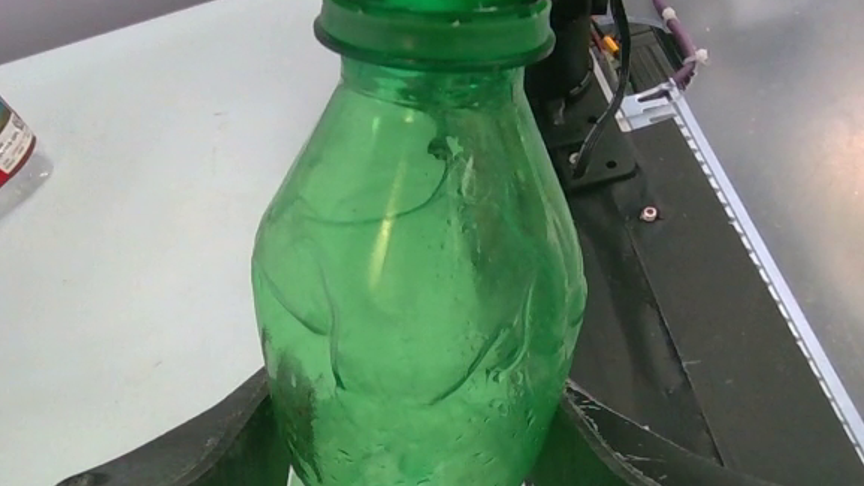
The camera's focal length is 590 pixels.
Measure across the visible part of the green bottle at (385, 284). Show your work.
True size ≈ 5.7 cm
Edges: (254, 284), (583, 284)
Apparent size = 583 - 254 = 329 px
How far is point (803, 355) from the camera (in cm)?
29.3
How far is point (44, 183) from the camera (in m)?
0.479
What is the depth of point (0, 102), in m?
0.445
